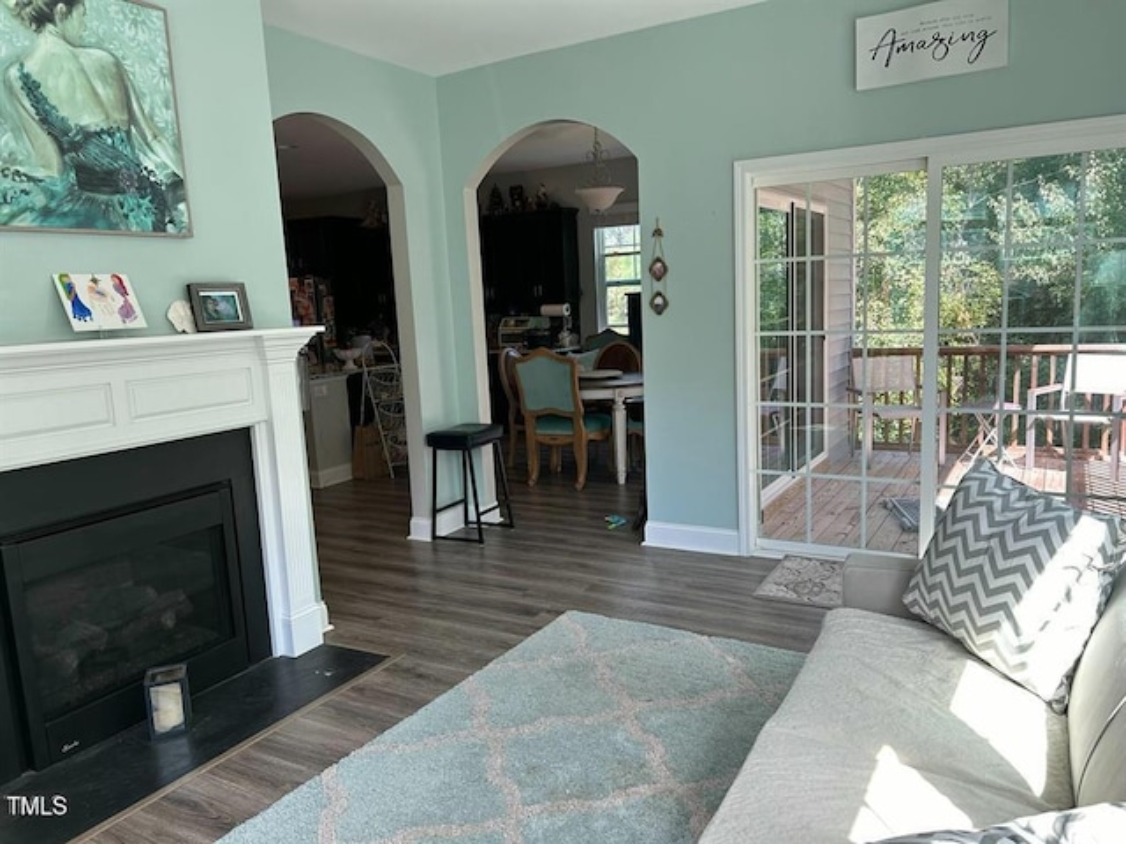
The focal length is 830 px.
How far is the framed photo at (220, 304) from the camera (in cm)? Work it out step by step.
Edge pixels: (190, 307), (250, 307)
Actual size ≈ 22.1 cm
Size in the image = 250 - 190 = 60 px
Distance = focal length · actual size / size in the image = 830 · 22.1 / 60 = 305.7 cm
